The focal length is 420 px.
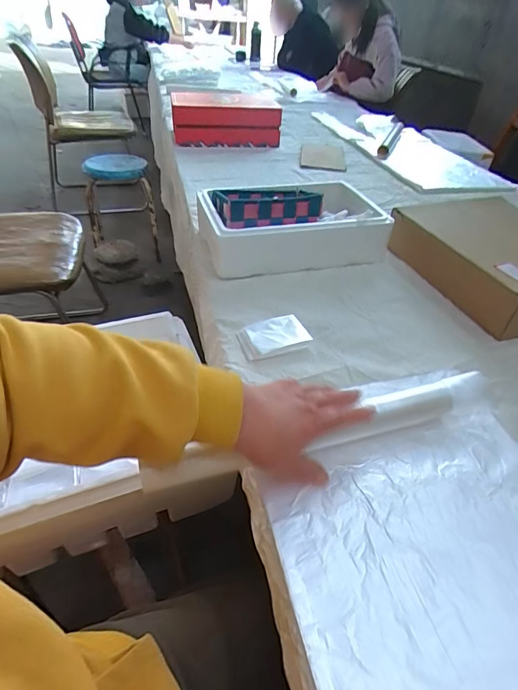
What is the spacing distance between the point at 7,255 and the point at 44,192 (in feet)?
4.19

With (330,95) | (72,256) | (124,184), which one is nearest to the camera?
(72,256)

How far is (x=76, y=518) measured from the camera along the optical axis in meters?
0.49

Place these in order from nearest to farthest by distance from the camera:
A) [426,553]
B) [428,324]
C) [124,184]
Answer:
[426,553], [428,324], [124,184]

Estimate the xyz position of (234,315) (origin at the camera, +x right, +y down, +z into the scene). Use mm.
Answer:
(-38, -45, 637)

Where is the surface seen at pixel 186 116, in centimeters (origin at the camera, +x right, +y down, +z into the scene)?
(-20.3, -63.8, 115.8)

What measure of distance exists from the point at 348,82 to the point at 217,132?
96.7 centimetres

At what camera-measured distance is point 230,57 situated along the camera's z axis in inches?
93.80

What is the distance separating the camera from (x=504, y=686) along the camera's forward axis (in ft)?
1.01

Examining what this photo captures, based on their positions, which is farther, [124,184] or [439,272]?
[124,184]

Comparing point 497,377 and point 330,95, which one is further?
point 330,95

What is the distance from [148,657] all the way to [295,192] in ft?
2.42

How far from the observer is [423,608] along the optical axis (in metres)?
0.35

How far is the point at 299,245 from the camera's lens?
27.23 inches

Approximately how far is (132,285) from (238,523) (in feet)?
3.56

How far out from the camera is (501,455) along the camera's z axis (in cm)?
45.9

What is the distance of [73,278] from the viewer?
1070mm

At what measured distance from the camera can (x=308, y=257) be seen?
27.91 inches

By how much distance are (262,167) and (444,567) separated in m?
1.05

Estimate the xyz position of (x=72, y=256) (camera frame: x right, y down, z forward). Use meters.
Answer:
(-0.499, -0.236, 1.111)

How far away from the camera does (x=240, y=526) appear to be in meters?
0.93

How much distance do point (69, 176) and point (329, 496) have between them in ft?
7.33

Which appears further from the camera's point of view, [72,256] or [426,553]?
[72,256]
